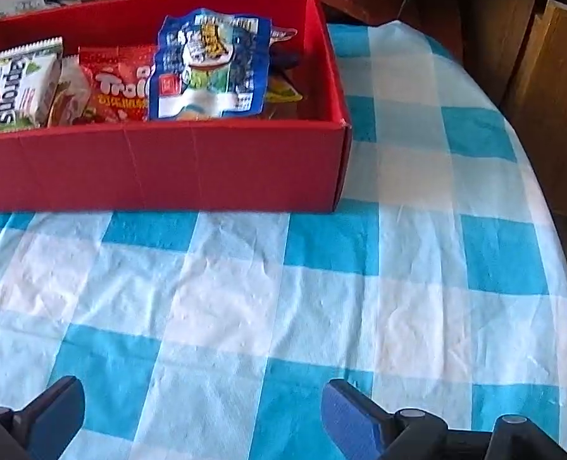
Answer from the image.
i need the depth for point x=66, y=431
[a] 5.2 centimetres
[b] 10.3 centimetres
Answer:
[b] 10.3 centimetres
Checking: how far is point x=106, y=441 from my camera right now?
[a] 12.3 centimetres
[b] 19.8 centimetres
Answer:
[b] 19.8 centimetres
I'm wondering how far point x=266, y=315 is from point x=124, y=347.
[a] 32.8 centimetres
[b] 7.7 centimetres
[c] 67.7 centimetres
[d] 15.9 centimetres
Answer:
[b] 7.7 centimetres
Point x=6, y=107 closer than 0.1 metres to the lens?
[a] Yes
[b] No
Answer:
[b] No
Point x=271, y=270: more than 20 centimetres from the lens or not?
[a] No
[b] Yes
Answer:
[b] Yes
